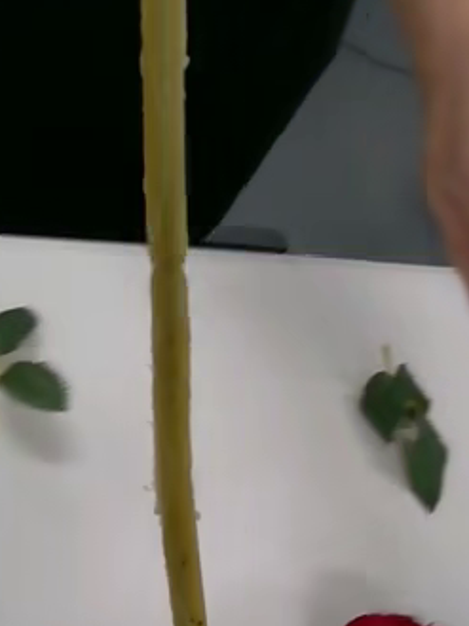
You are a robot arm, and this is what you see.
Relative to the camera, the surface at (426, 249) sits at a depth of 2242 mm.
In camera coordinates, the surface at (346, 425) has a depth of 501 mm.
From the viewpoint of this photo, the surface at (75, 490) is 377 mm away.
